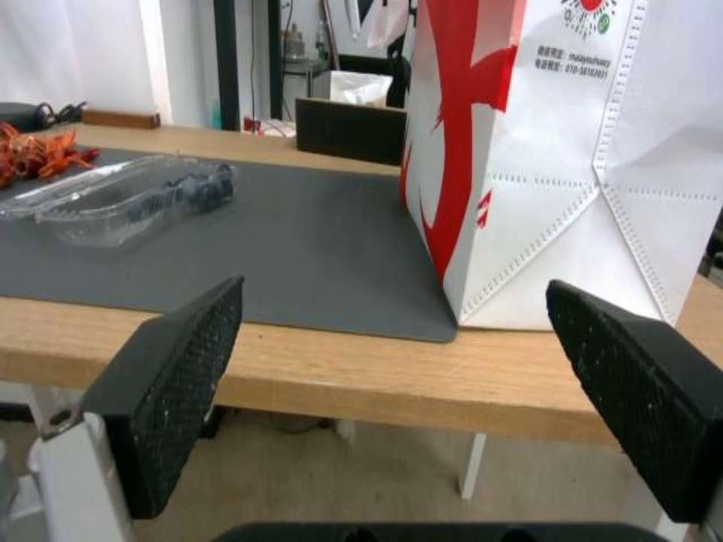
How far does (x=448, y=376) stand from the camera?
261 mm

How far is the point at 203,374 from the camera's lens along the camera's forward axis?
92 mm

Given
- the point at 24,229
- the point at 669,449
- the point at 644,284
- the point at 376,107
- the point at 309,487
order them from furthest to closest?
1. the point at 309,487
2. the point at 376,107
3. the point at 24,229
4. the point at 644,284
5. the point at 669,449

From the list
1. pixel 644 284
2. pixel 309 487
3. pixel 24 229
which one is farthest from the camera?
pixel 309 487

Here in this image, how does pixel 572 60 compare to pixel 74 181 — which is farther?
pixel 74 181

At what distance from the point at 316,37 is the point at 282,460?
224.7cm

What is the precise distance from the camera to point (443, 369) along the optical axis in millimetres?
267

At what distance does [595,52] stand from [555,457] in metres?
1.262

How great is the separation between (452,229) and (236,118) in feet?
2.827

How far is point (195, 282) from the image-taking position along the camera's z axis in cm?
32.9

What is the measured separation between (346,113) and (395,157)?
0.118 metres

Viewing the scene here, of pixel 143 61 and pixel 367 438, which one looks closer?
pixel 143 61

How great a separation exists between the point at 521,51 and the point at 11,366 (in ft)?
1.249

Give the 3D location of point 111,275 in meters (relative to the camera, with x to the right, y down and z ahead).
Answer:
(-0.228, 0.002, 0.326)

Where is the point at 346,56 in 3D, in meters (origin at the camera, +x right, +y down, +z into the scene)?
(-0.129, -1.212, 2.710)

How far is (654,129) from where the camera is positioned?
10.46 inches

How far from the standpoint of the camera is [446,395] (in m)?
0.246

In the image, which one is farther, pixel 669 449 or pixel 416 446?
pixel 416 446

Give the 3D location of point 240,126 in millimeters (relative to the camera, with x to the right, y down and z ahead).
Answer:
(-383, -344, 1133)

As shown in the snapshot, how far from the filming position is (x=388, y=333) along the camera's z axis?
0.959ft

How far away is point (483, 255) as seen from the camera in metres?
0.281

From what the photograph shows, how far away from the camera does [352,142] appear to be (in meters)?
0.735

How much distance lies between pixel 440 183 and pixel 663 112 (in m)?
0.166
